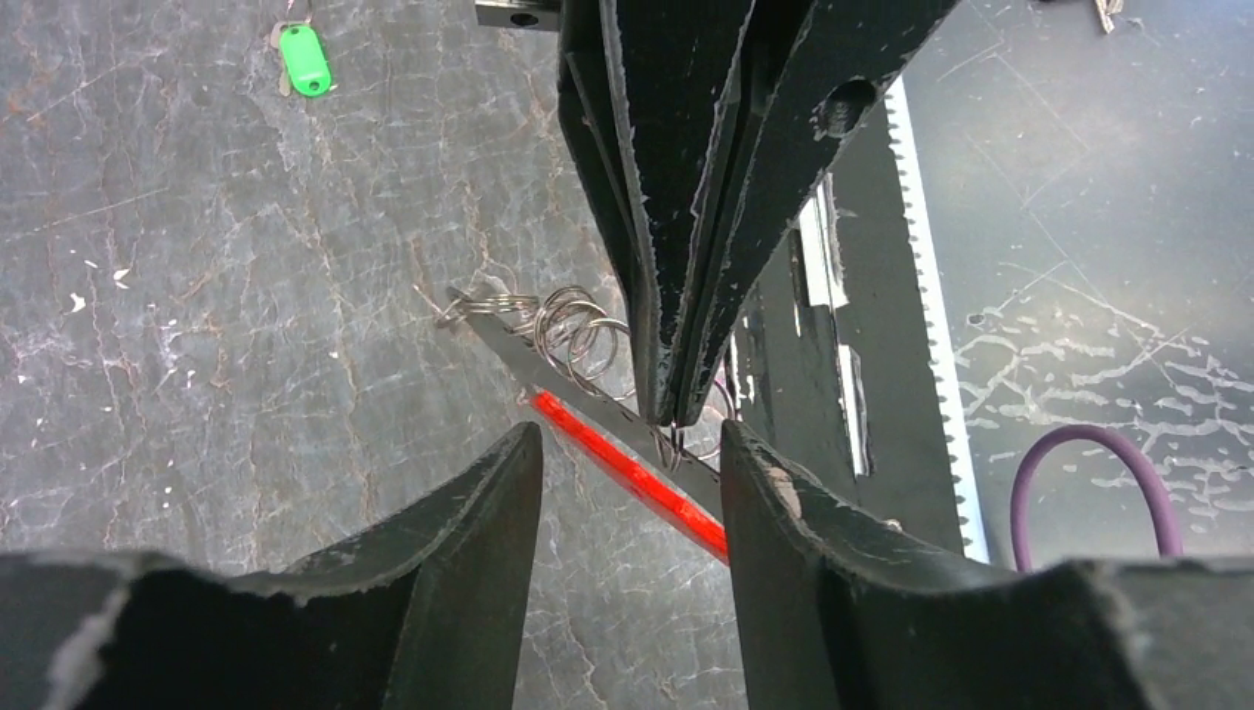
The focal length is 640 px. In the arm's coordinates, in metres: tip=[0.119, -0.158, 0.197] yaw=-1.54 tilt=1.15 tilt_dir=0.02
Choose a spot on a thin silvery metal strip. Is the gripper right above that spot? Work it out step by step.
Thin silvery metal strip: at (942, 363)
Where the gripper would land: (626, 489)
Error right in the picture ~ 0.178 m
Error up in the picture ~ 0.070 m
Picture right, in the arm's axes = (cos(yaw), sin(yaw)) = (cos(-1.54), sin(-1.54)) = (0.031, -1.000)
Picture up, in the arm's axes = (-sin(yaw), cos(yaw)) = (1.000, 0.031)
Move = error right * picture right + error up * picture up = 0.178 * (0.031, -1.000) + 0.070 * (1.000, 0.031) = (0.076, -0.176) m
Target = tip + move = (0.119, -0.158) + (0.076, -0.176) = (0.195, -0.334) m
Distance to move = sqrt(0.076**2 + (-0.176)**2) = 0.192 m
Lined up (within 0.02 m)? 0.192 >= 0.02, so no
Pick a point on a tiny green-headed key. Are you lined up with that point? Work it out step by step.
Tiny green-headed key: at (306, 67)
Where the gripper would land: (626, 489)
Error right in the picture ~ -0.193 m
Error up in the picture ~ 0.250 m
Picture right, in the arm's axes = (cos(yaw), sin(yaw)) = (cos(-1.54), sin(-1.54)) = (0.031, -1.000)
Picture up, in the arm's axes = (-sin(yaw), cos(yaw)) = (1.000, 0.031)
Move = error right * picture right + error up * picture up = -0.193 * (0.031, -1.000) + 0.250 * (1.000, 0.031) = (0.244, 0.201) m
Target = tip + move = (0.119, -0.158) + (0.244, 0.201) = (0.363, 0.043) m
Distance to move = sqrt(0.244**2 + 0.201**2) = 0.316 m
Lined up (within 0.02 m)? 0.316 >= 0.02, so no
